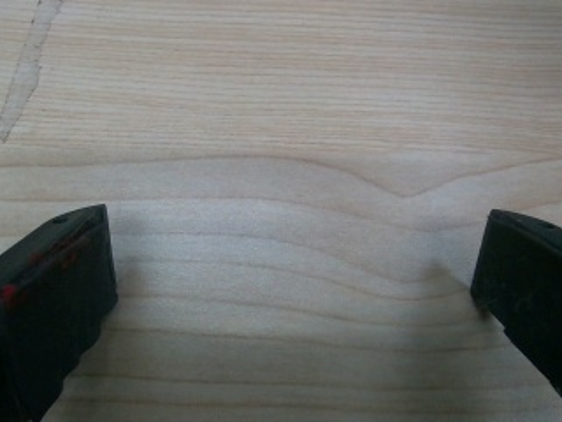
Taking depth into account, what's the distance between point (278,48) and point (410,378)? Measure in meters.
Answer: 0.122m
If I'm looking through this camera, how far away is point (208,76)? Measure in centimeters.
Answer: 13.9cm
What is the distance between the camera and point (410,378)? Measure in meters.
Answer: 0.103m
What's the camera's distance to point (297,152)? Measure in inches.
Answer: 5.1in
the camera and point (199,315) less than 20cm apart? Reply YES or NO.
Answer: YES
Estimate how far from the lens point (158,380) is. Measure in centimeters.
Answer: 9.7cm
